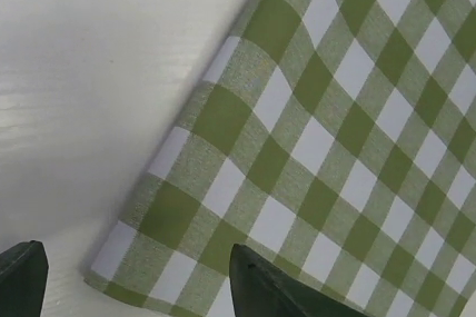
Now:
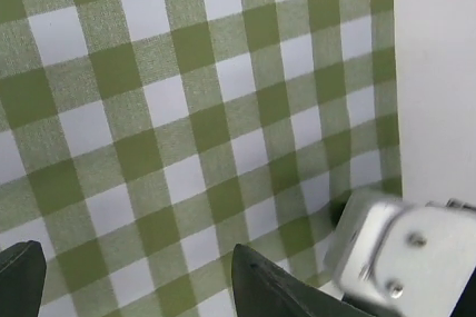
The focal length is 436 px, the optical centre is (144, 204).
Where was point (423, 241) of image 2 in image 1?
out of view
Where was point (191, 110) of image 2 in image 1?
hidden
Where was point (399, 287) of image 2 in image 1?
out of view
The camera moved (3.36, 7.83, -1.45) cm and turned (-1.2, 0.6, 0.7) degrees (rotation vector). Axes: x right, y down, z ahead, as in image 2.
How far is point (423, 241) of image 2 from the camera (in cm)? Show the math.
In image 1: out of view, so can't triangulate
Depth ≈ 15.7 cm
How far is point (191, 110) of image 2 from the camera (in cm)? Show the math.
In image 1: hidden, so can't triangulate
Depth ≈ 25.1 cm
